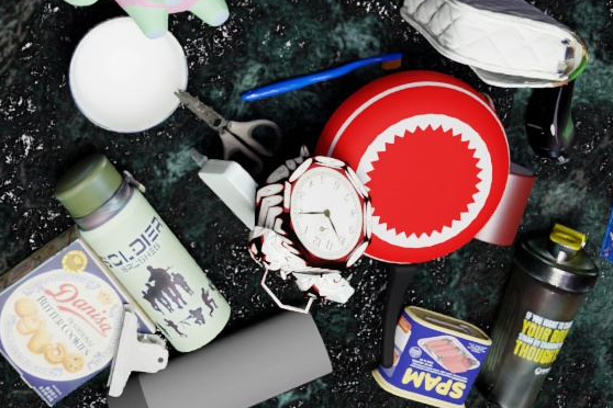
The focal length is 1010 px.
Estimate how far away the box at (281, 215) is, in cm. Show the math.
Opposite edges: (208, 186), (365, 187)
True size parallel to the image plane: about 16.5 cm
Size in the image = sqrt((365 - 208)^2 + (187 - 186)^2) = 157 px
Distance = focal length * true size / size in the image = 1010 * 16.5 / 157 = 106.1 cm
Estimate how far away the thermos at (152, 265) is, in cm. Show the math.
Opposite edges: (76, 164), (209, 343)
True size parallel to the image plane: about 23.6 cm
Size in the image = sqrt((209 - 76)^2 + (343 - 164)^2) = 223 px
Distance = focal length * true size / size in the image = 1010 * 23.6 / 223 = 106.9 cm
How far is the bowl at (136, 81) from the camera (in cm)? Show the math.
Opposite edges: (68, 75), (188, 75)
True size parallel to the image plane: about 12.1 cm
Size in the image = 188 - 68 = 120 px
Distance = focal length * true size / size in the image = 1010 * 12.1 / 120 = 101.8 cm
